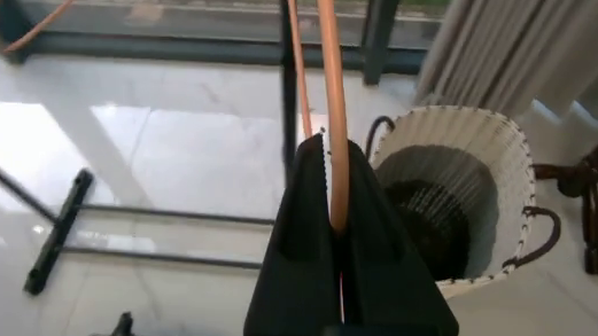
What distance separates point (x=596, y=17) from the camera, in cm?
111.5 centimetres.
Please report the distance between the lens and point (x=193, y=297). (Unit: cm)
109.3 centimetres.
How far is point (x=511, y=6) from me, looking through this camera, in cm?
107.0 centimetres.
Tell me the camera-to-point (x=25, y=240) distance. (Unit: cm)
116.6 centimetres.
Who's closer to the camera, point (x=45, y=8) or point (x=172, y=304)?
Point (x=172, y=304).
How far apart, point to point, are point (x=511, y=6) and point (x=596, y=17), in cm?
29.1 centimetres.
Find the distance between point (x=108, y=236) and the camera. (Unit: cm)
118.4 centimetres.
